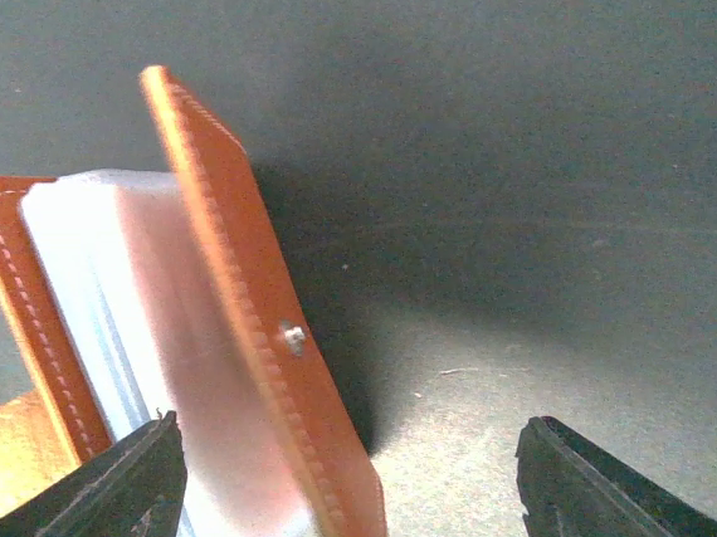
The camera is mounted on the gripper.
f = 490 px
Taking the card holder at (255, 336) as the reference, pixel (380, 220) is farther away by 69 millimetres.
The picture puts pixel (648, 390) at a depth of 140 millimetres.
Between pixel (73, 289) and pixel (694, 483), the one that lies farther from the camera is pixel (694, 483).
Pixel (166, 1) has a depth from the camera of 152 millimetres.
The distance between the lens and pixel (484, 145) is 141 millimetres.
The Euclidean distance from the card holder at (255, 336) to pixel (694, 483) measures 136 millimetres.
